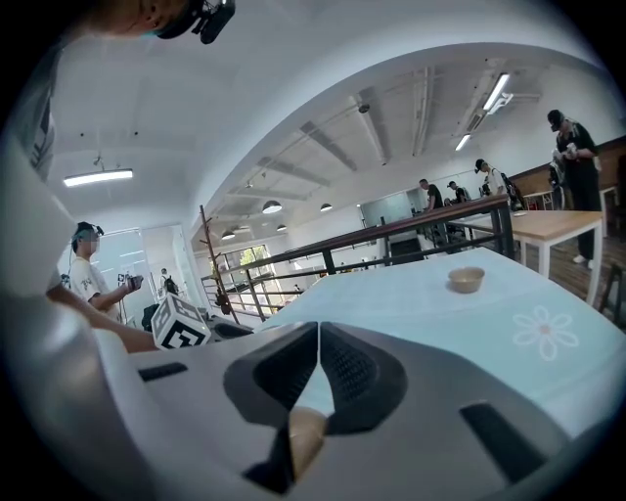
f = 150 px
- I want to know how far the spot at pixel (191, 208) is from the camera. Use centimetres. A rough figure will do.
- 268 centimetres
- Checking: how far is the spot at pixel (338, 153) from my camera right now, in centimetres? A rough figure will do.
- 438 centimetres
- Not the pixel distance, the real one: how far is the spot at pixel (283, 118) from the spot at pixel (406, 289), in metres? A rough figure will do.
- 1.50 metres
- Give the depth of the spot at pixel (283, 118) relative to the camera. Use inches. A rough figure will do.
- 40 inches
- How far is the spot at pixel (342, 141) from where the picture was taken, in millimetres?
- 3838 millimetres
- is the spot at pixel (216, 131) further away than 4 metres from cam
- no
